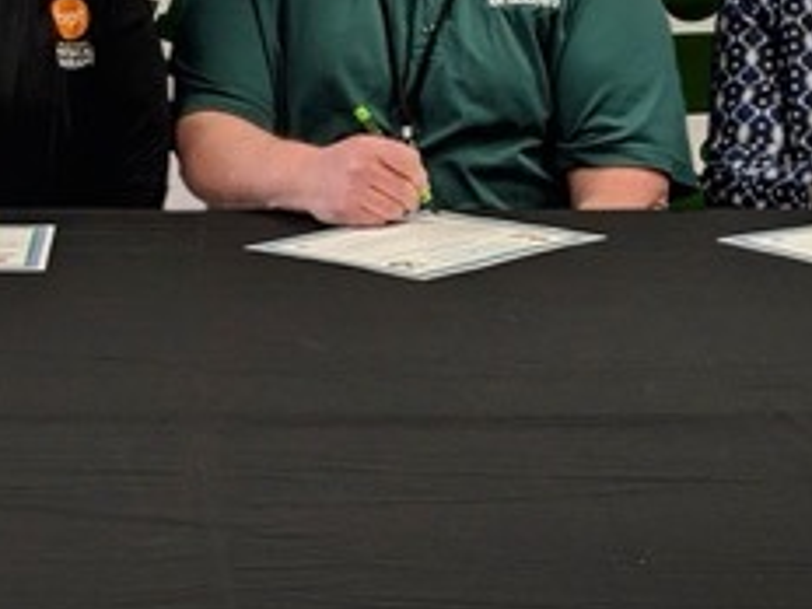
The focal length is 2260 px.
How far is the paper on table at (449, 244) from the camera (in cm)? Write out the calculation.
Opposite edges: (250, 251), (604, 238)
Actual size ≈ 31.2 cm
Size in the image = √((604 - 250)² + (251 - 238)²) = 354 px
Depth = focal length × actual size / size in the image = 2260 × 31.2 / 354 = 199.2 cm
